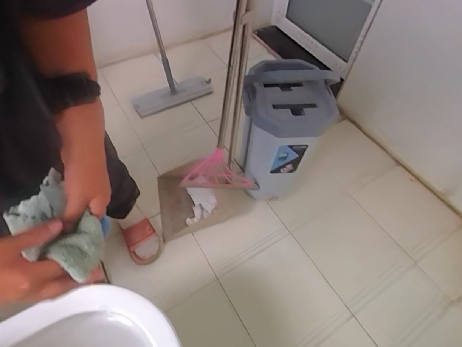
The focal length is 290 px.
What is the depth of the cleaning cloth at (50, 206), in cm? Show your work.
Endpoints: (10, 207), (88, 278)
True span ≈ 13.3 cm
Span in the image = √((88 − 10)² + (278 − 207)²) = 105 px
Depth = focal length × true span ÷ span in the image = 290 × 13.3 ÷ 105 = 36.7 cm
